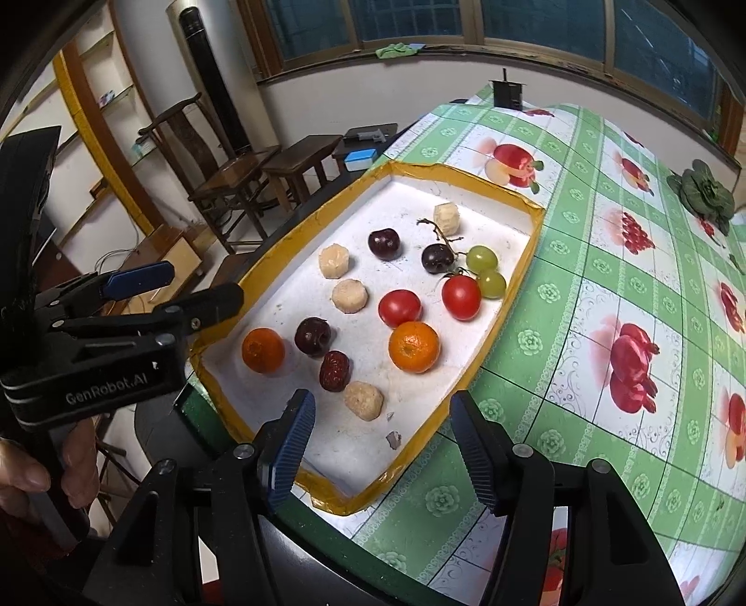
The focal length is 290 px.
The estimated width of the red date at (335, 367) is 0.022 metres.
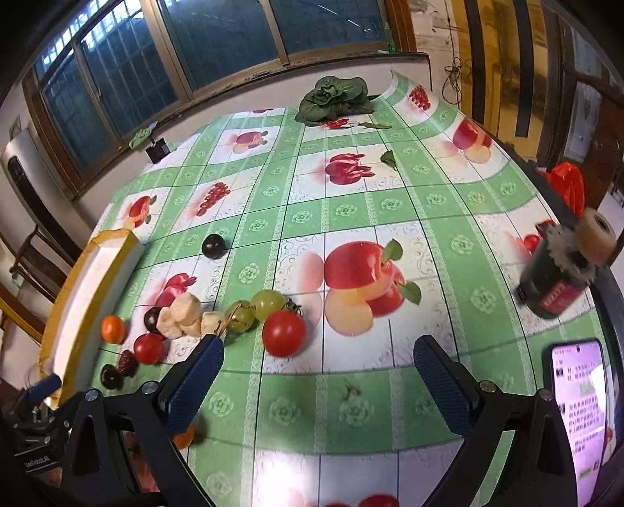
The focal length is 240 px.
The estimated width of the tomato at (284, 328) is 0.030 metres.
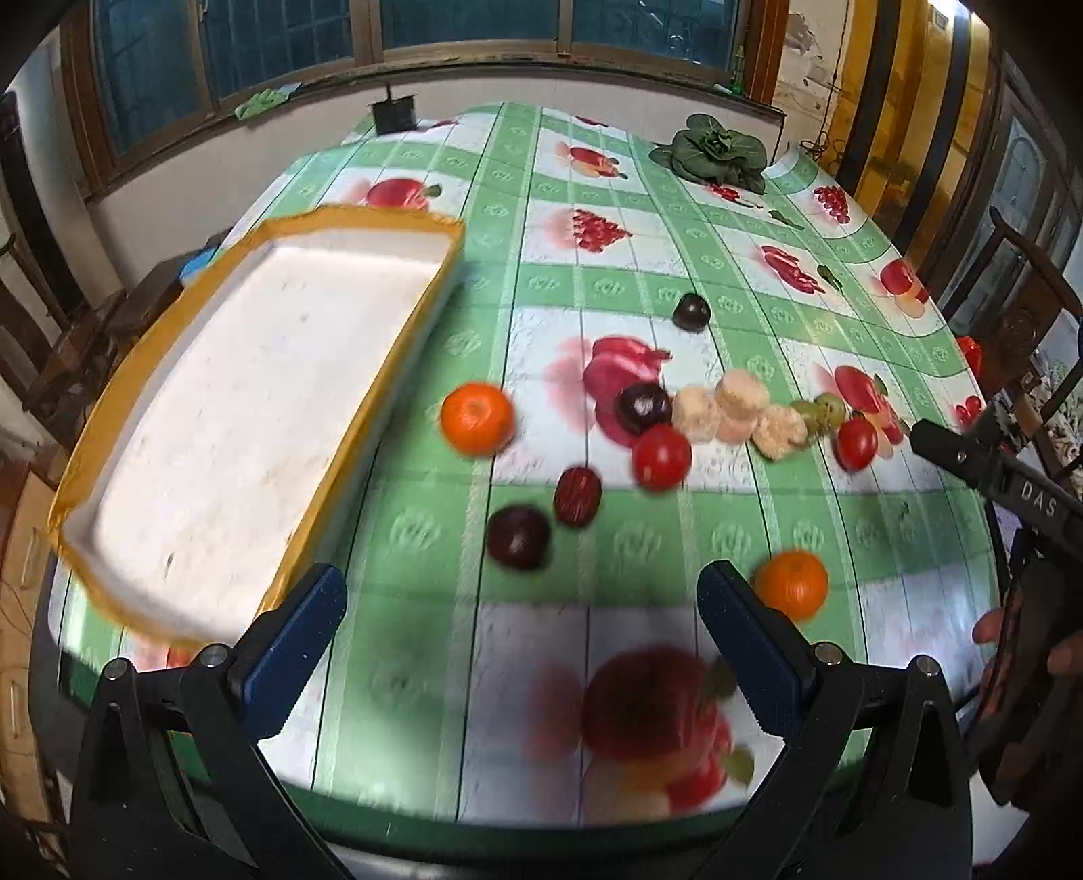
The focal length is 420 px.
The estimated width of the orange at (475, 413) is 0.034 metres.
